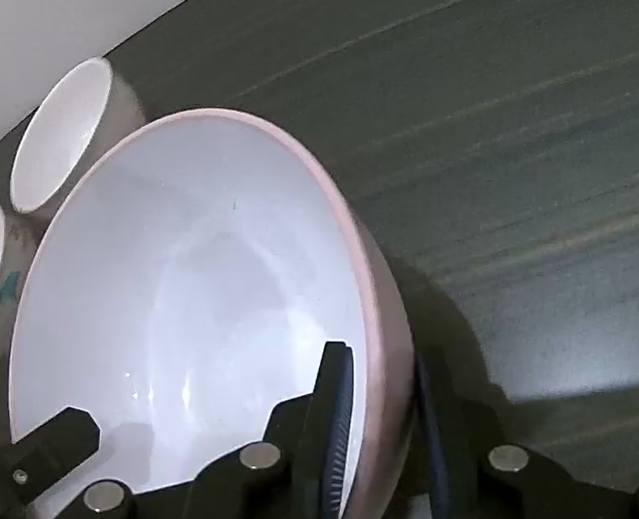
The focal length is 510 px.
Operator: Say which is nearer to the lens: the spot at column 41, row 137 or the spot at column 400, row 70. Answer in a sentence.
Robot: The spot at column 41, row 137 and the spot at column 400, row 70 differ in depth, and the closer of them is the spot at column 400, row 70.
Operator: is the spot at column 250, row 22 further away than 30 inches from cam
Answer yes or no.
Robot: No
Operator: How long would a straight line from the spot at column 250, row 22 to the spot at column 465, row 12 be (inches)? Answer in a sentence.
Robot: From the spot at column 250, row 22 to the spot at column 465, row 12 it is 6.3 inches.
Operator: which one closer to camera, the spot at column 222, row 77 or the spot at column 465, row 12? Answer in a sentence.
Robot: Of the spot at column 222, row 77 and the spot at column 465, row 12, nearest the camera position is the spot at column 465, row 12.
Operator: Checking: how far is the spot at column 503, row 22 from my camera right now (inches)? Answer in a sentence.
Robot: The depth of the spot at column 503, row 22 is 9.2 inches.
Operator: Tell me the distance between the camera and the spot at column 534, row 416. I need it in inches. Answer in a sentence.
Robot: The spot at column 534, row 416 lies at roughly 6.8 inches from the camera.
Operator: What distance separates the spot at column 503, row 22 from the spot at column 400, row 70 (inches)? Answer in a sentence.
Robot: The distance of the spot at column 503, row 22 from the spot at column 400, row 70 is about 2.4 inches.
